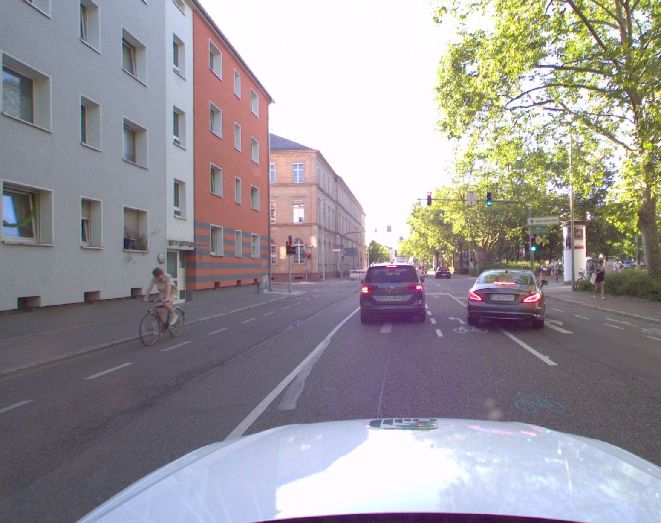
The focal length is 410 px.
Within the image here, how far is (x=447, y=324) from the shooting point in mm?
10040

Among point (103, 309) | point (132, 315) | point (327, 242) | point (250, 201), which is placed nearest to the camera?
point (103, 309)

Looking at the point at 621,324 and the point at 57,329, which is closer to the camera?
the point at 621,324

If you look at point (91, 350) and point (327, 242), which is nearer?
point (91, 350)

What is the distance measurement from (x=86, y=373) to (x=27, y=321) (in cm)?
474

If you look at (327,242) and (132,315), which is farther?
(327,242)

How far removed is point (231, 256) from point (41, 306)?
1084 cm

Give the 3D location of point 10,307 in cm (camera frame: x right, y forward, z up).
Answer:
(-676, 1023, -98)

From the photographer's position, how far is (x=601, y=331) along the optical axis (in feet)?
28.1

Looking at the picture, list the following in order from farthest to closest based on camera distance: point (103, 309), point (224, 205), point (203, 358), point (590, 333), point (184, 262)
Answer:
point (224, 205)
point (184, 262)
point (103, 309)
point (590, 333)
point (203, 358)

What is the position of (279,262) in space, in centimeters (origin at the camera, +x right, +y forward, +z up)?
(-490, 4480, -9)

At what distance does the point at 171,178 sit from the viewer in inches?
656

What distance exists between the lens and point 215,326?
478 inches

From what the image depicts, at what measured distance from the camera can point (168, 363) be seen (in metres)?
7.56

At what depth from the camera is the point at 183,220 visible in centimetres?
1736

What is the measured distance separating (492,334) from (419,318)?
2.57 m

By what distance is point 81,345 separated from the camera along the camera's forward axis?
946 centimetres

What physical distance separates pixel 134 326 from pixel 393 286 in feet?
23.3

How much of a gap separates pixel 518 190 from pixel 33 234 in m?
40.7

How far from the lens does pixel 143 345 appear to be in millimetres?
9652

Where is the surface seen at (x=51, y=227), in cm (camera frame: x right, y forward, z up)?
(-663, 1138, 82)

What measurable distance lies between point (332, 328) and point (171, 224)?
29.4 ft

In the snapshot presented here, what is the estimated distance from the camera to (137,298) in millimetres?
14778
